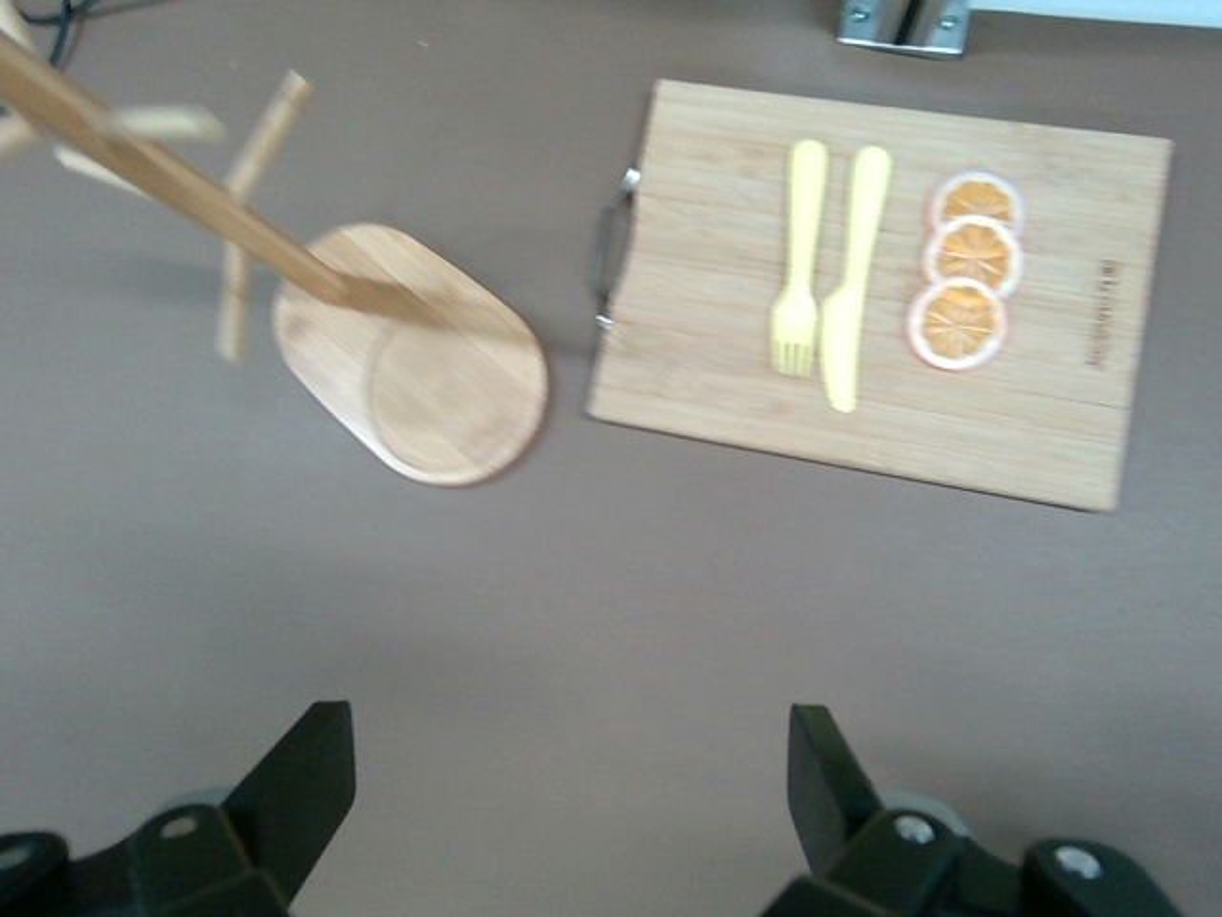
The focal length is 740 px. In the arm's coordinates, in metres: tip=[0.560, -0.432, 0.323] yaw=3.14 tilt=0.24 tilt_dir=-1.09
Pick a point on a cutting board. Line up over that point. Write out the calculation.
Cutting board: pixel (1028, 425)
Spot straight below the gripper: (661, 622)
Gap right in the picture ≈ 0.232 m
Gap up in the picture ≈ 0.118 m
Picture right, in the arm's axes = (cos(yaw), sin(yaw)) = (cos(3.14), sin(3.14)) = (-1.000, 0.002)
Picture up, in the arm's axes = (-sin(yaw), cos(yaw)) = (-0.002, -1.000)
Move = gap right × picture right + gap up × picture up = 0.232 × (-1.000, 0.002) + 0.118 × (-0.002, -1.000) = (-0.232, -0.118) m
Goal = tip + move = (0.560, -0.432) + (-0.232, -0.118) = (0.328, -0.550) m
Length of the move = √((-0.232)² + (-0.118)²) = 0.260 m
Lined up before the move (within 0.02 m)? 0.260 ≥ 0.02, so no
